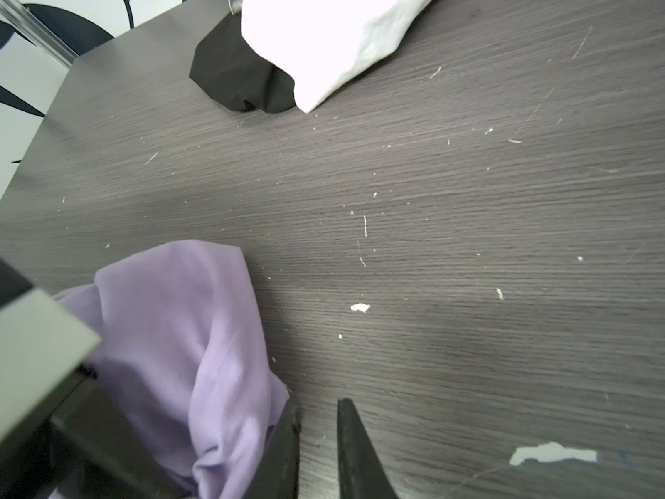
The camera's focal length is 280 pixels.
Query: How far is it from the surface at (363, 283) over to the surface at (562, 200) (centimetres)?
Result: 11.7 centimetres
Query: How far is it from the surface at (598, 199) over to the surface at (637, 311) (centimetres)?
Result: 5.3 centimetres
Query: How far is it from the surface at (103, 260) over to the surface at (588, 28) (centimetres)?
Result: 46.3 centimetres
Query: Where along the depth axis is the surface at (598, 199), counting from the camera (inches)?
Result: 5.7 inches
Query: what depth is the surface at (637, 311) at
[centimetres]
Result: 12.8 centimetres
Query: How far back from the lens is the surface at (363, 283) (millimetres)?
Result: 183 millimetres
